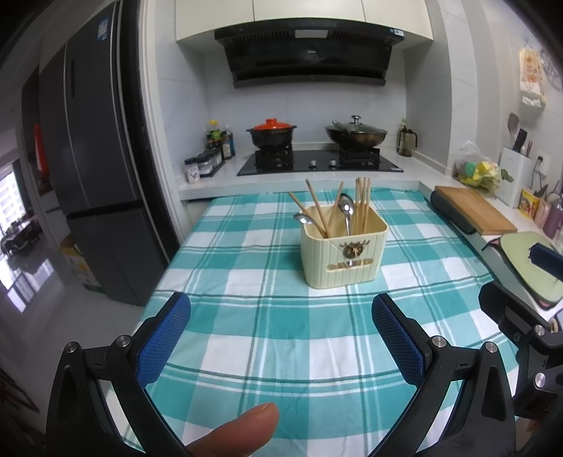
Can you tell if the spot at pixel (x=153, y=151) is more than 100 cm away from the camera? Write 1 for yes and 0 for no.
0
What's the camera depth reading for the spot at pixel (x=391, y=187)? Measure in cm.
76.8 cm.
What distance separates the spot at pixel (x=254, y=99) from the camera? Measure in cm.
109.2 cm.
